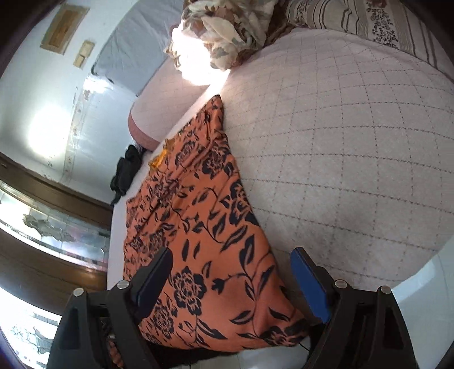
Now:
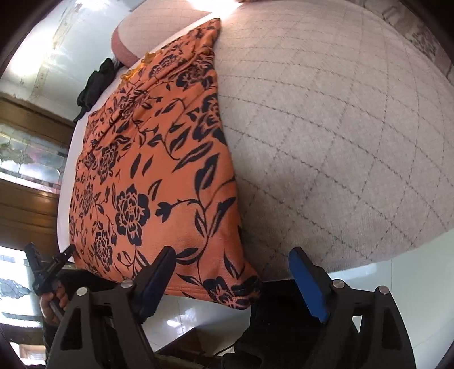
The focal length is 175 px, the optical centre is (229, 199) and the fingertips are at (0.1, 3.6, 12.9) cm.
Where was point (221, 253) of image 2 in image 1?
[270, 309]
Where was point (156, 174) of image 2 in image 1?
[206, 256]
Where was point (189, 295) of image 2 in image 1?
[248, 347]
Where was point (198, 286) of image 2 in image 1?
[255, 339]
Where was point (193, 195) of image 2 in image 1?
[240, 270]
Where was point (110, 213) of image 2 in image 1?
[168, 291]
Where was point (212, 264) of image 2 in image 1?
[263, 319]
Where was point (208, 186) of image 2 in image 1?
[251, 261]
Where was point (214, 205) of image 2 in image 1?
[258, 274]
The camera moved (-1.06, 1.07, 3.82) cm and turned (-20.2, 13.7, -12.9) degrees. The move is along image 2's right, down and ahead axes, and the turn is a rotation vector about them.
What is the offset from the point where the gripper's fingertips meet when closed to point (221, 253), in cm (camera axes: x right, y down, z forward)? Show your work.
In image 1: (270, 309)
Lens distortion: too large to triangulate
Depth ≈ 13.3 cm
Right of the camera = (x − centre x) × depth / focal length = (221 − 229) × 13.3 / 175 = -0.6 cm
Down from the camera = (y − centre y) × depth / focal length = (253 − 199) × 13.3 / 175 = 4.1 cm
From the fingertips = (right, down, depth) − fingertips = (-0.6, 4.1, 13.3) − (0.1, 3.6, 12.9) = (-0.7, 0.5, 0.4) cm
Between the fingers? yes
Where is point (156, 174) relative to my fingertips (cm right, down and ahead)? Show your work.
In image 1: (206, 256)
Lens distortion: small
Without the rotation = (206, 256) rotated by (20.2, -13.7, 12.9) degrees = (157, 183)
Shift in y = 183 − 174 = 9 px, too small to triangulate
Depth ≈ 18.4 cm
Right of the camera ≈ -8.4 cm
Down from the camera ≈ -2.9 cm
From the fingertips = (right, down, depth) − fingertips = (-8.4, -2.9, 18.4) − (0.1, 3.6, 12.9) = (-8.5, -6.5, 5.5) cm
Between the fingers? no
